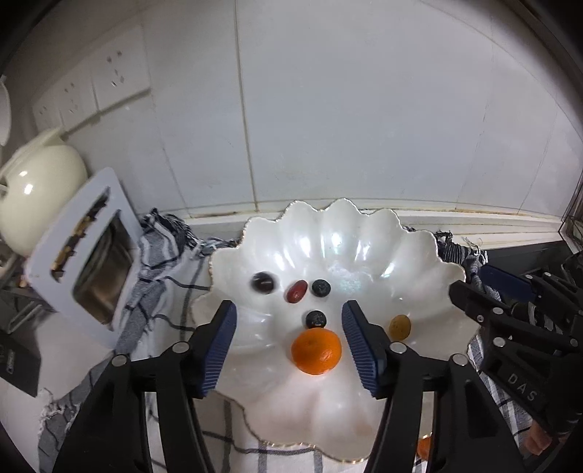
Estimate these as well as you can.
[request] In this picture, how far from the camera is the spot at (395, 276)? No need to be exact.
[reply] Estimated at 27 centimeters.
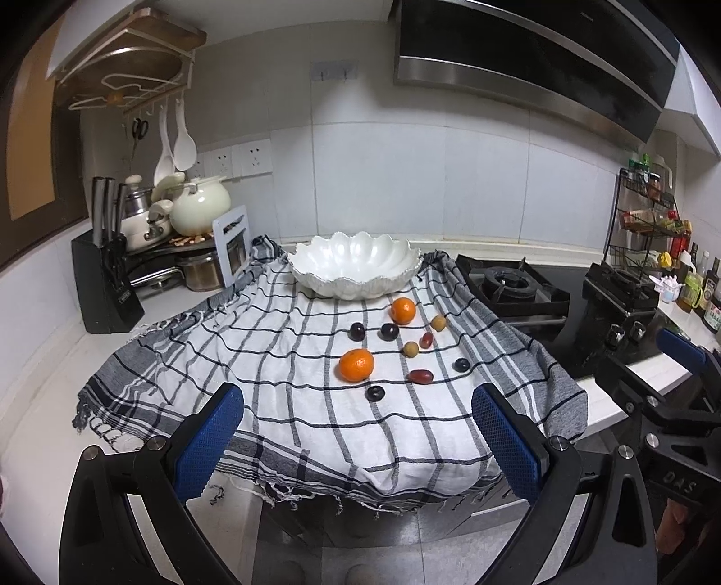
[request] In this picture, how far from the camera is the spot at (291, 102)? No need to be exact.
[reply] Estimated at 53 centimeters.
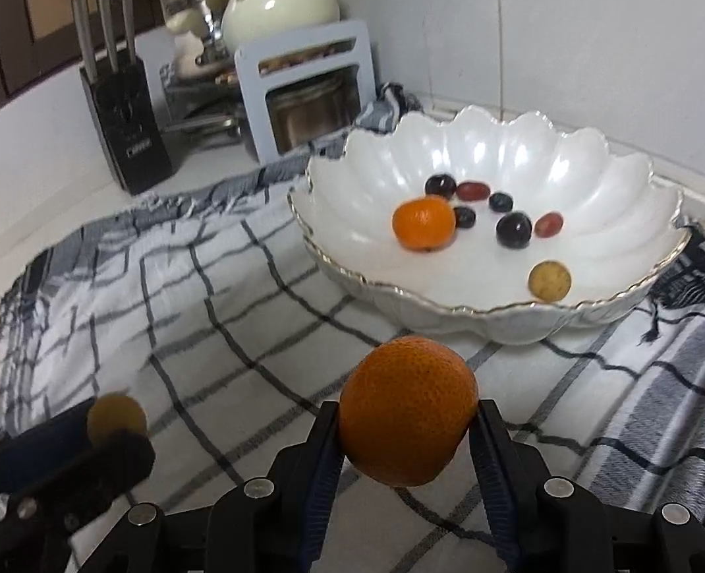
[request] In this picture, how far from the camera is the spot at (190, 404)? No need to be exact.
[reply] Estimated at 24 centimeters.
